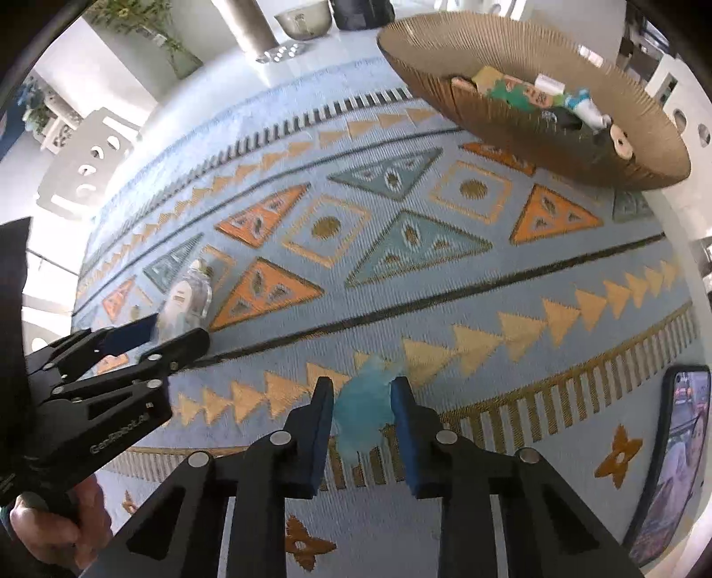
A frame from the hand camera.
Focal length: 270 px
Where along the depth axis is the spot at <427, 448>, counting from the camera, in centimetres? Depth: 7.6 centimetres.
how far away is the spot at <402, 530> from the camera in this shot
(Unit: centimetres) 11.1 centimetres.
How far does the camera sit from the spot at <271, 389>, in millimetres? Depth: 147 millimetres.
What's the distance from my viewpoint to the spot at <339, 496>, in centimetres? Maybe 12.3 centimetres.
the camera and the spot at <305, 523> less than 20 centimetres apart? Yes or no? yes
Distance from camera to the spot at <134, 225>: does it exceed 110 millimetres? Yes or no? yes
